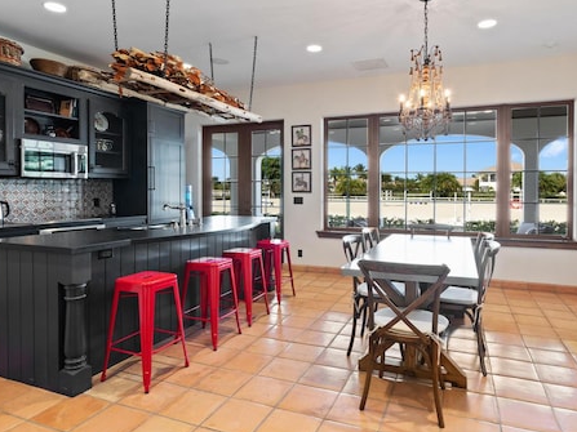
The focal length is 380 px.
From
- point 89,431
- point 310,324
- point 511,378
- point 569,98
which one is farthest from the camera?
point 569,98

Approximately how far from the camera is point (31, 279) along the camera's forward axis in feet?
8.26

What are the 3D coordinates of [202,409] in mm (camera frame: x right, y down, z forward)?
(-482, 1094, 2276)

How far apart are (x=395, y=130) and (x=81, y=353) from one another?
15.2ft

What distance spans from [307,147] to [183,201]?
206cm

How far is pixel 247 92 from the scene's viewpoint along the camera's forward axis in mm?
6233

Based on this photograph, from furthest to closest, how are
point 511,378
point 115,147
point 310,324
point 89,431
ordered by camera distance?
point 115,147
point 310,324
point 511,378
point 89,431

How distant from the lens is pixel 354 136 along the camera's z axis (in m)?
5.72

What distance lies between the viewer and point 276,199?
6274 millimetres

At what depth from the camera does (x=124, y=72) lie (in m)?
2.80

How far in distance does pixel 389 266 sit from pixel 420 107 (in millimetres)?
1735

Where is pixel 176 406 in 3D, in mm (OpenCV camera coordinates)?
(-636, 1091, 2310)

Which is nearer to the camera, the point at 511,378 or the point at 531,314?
the point at 511,378

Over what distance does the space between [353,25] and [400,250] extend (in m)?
2.27

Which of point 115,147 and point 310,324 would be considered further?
point 115,147

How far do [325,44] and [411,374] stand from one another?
3.46 m

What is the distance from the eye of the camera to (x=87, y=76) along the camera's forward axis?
2922 millimetres

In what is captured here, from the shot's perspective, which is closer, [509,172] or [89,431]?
[89,431]

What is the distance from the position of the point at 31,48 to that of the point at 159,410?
4.41m

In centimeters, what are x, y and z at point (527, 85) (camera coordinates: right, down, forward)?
(303, -165, 459)

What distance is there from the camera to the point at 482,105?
15.9ft

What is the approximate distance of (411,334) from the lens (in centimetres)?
214

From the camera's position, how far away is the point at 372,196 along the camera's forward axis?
5.63m
